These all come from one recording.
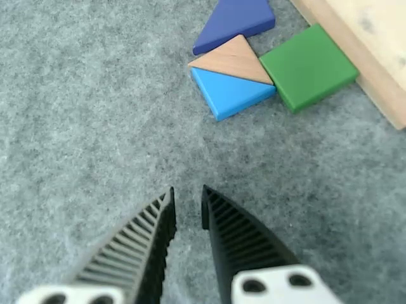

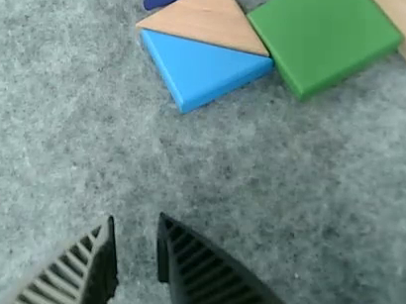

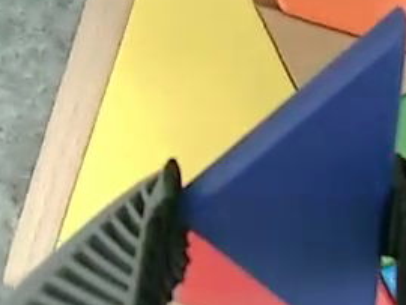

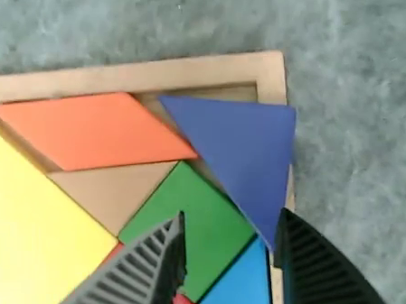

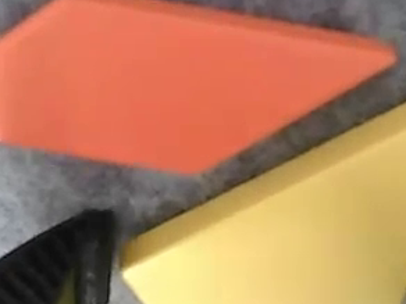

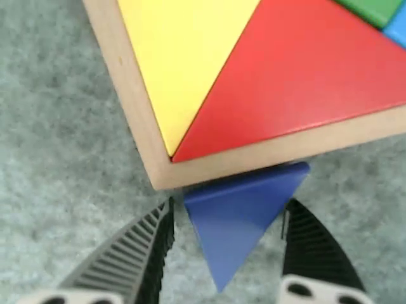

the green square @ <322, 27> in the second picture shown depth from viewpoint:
152 millimeters.
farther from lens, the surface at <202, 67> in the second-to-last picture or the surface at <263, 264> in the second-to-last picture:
The surface at <263, 264> in the second-to-last picture.
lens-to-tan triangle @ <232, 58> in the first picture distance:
154 millimeters.
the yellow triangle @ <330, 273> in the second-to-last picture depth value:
111 millimeters.
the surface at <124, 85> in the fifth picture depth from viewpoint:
89 millimeters.
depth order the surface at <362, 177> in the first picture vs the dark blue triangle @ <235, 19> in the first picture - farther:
The dark blue triangle @ <235, 19> in the first picture.
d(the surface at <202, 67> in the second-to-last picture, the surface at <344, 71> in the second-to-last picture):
19 millimeters.
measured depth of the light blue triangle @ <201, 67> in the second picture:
152 millimeters.
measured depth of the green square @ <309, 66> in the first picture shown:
145 millimeters.
